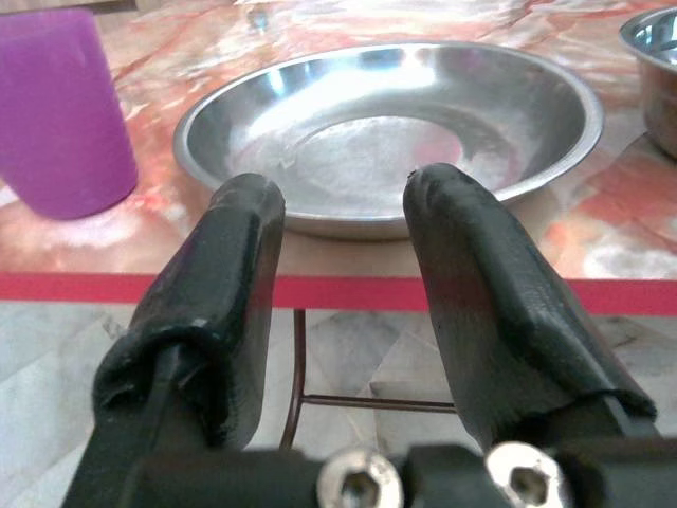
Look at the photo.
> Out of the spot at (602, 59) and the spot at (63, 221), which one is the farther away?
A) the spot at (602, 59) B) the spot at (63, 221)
A)
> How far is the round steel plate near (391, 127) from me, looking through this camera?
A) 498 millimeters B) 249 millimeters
B)
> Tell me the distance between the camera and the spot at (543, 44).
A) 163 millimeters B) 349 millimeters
B)
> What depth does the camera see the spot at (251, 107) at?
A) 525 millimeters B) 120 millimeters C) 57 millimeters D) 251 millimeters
D)
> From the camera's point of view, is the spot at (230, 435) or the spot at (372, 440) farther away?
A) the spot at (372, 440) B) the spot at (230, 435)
A)
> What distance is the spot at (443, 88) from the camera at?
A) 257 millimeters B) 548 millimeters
A)
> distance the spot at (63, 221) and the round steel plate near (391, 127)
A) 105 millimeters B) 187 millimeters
B)
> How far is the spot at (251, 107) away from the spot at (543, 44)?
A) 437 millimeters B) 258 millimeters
B)
